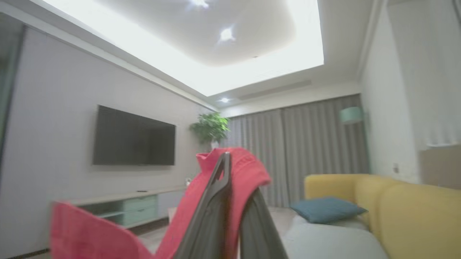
- Along its longest axis, how long is the flat television at x=134, y=136? Answer in cm.
- About 118 centimeters
- Judging by the image, how wide do you think the flat television at x=134, y=136 is? Answer in cm.
- About 71 centimeters
- whats closer to the camera the blue cushion at x=326, y=210 or the low cabinet at x=126, y=206
- The blue cushion
- What's the distance from my viewpoint to the yellow sofa at x=414, y=216? Answer in cm.
- About 66 centimeters
